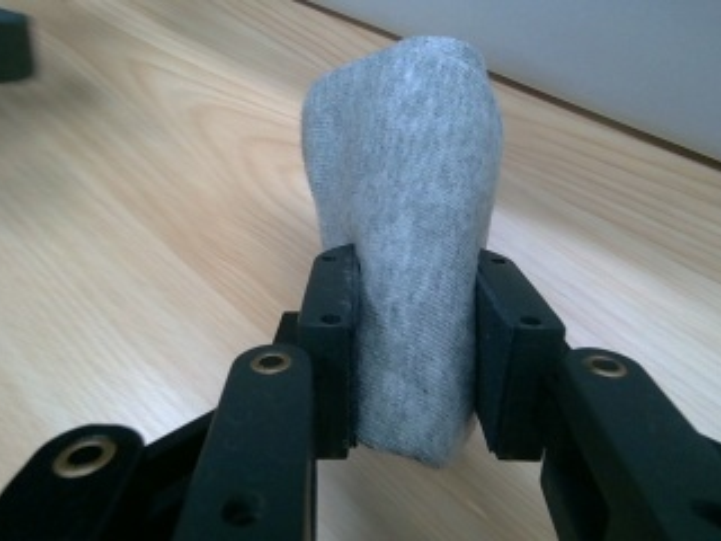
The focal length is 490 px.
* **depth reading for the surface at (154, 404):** 5.5 inches
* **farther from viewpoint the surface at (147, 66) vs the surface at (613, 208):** The surface at (147, 66)
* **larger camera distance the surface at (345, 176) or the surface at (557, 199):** The surface at (557, 199)
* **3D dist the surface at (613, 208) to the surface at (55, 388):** 6.9 inches
